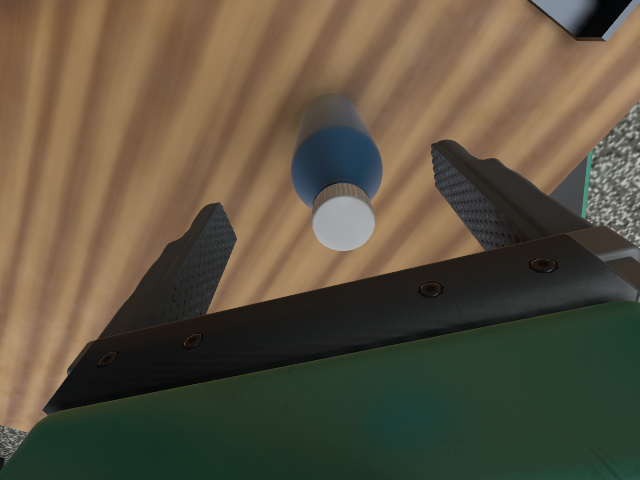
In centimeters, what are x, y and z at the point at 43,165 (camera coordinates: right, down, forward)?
(-29.6, -8.0, 37.6)

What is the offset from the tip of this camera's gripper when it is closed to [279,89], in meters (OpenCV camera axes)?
(-0.043, -0.122, 0.154)

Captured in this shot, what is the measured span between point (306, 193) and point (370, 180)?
3.8 centimetres

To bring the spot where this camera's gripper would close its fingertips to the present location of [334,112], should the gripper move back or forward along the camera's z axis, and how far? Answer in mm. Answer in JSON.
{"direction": "forward", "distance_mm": 65}

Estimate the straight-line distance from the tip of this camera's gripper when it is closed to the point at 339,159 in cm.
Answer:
2.4

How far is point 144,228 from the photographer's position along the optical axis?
16.31 inches

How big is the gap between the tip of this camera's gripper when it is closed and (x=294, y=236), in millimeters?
240

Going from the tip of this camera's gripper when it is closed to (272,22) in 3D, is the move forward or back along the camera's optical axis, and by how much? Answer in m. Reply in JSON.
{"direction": "forward", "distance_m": 0.127}

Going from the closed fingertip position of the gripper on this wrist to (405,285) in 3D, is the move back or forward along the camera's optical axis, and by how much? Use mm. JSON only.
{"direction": "back", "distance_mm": 113}

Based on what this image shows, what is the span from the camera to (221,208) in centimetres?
18.4

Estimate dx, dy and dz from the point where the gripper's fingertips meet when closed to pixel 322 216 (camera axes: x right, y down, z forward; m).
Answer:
(-0.003, 0.013, -0.022)

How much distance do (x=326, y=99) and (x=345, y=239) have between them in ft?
0.60

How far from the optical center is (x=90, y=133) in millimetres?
359

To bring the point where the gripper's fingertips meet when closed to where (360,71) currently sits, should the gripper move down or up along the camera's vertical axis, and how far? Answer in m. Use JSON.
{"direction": "up", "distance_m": 0.135}

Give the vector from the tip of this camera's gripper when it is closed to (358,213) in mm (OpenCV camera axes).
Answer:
(14, 12, -23)

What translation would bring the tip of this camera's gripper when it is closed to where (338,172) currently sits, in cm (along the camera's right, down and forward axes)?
(0.6, -1.2, 0.3)

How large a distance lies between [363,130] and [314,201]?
77 mm

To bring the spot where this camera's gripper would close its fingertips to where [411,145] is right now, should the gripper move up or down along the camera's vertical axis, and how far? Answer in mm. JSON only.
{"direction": "up", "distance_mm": 75}

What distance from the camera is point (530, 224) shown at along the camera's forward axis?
0.10 m

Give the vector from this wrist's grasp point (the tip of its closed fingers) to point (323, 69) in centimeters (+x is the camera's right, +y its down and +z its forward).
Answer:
(0.0, -13.7, 14.6)
